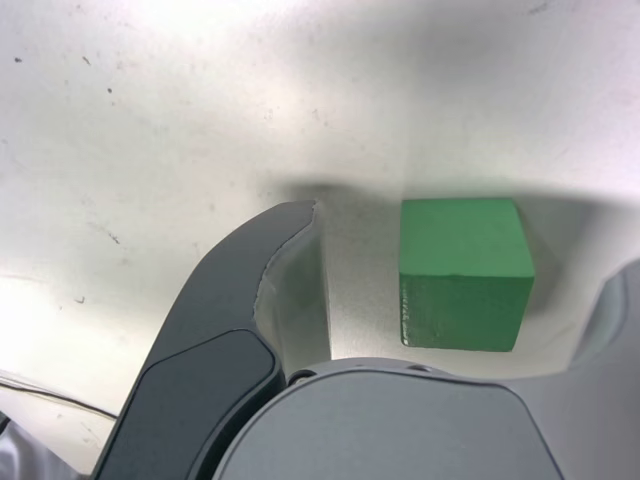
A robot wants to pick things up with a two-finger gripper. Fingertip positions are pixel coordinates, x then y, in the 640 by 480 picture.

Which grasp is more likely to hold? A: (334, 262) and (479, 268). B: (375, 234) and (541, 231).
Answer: B

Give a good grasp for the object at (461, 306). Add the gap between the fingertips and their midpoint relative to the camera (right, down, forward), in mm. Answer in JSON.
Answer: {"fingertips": [[372, 254], [541, 254]], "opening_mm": 62, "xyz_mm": [53, 5, 150]}

